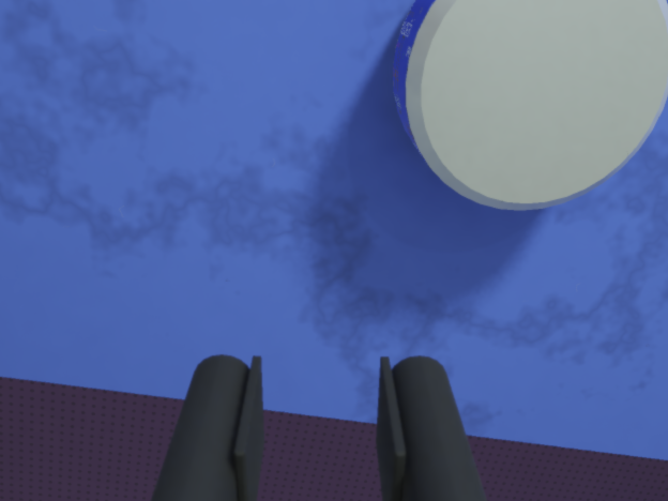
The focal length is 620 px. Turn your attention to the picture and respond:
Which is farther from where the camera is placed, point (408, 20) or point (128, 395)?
point (128, 395)

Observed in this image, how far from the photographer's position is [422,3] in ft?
0.633

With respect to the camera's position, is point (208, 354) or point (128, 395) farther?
point (128, 395)

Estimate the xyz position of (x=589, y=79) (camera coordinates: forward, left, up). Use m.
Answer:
(0.189, -0.078, 0.052)

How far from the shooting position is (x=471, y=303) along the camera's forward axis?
0.857 feet

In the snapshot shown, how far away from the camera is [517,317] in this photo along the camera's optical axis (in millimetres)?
266

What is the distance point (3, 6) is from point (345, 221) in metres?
0.137

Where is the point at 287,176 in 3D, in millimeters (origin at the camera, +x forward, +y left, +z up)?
(232, 18, 28)

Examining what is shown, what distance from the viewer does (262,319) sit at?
25.8 cm

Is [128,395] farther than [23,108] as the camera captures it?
Yes

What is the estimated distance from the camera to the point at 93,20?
0.205 meters

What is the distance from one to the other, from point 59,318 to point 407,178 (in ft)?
0.497

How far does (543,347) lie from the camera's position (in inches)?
10.75

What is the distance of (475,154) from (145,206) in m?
0.123

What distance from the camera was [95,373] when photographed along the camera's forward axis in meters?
0.264

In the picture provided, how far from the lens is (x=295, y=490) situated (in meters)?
1.441

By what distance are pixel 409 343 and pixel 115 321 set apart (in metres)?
0.124
